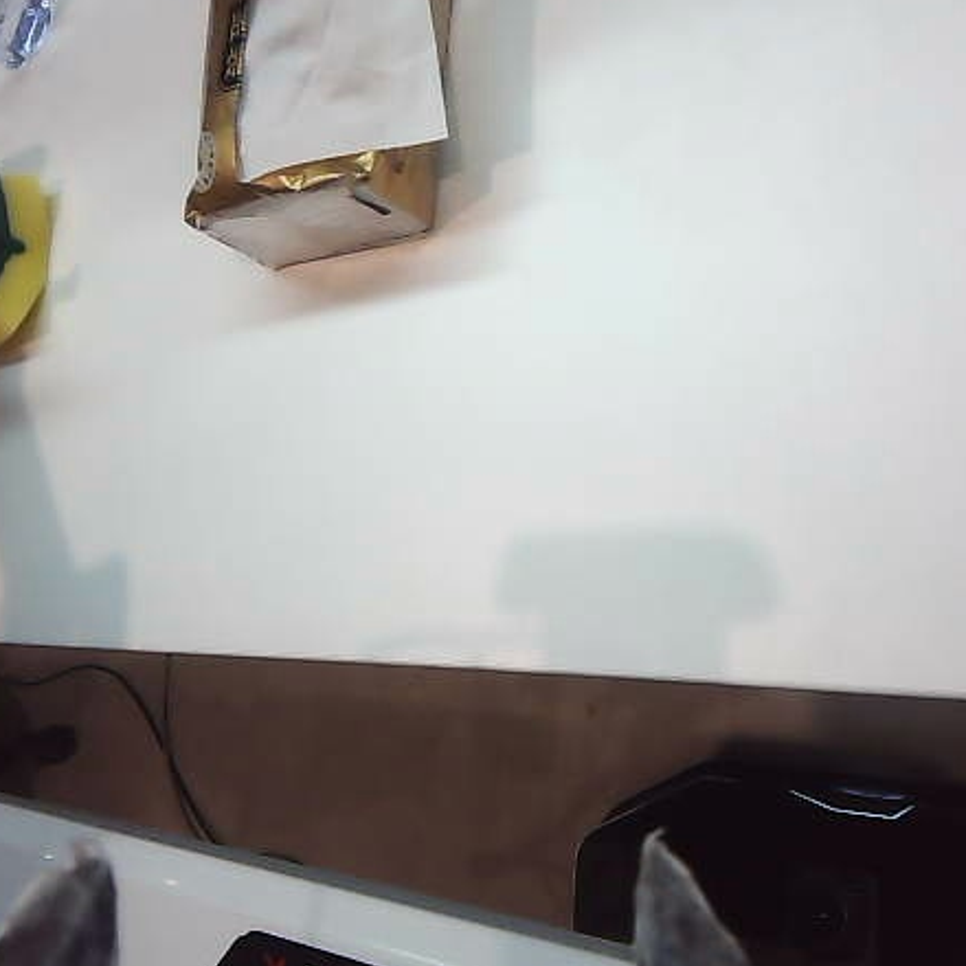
> left/right distance from the fingertips to the tissue pack seen at column 361, row 198
Give it in centimeters.
Left: 4.1 cm.
> How far should the end effector advance along its axis to be level with the tissue pack seen at column 361, row 198, in centimeters?
32.2 cm.
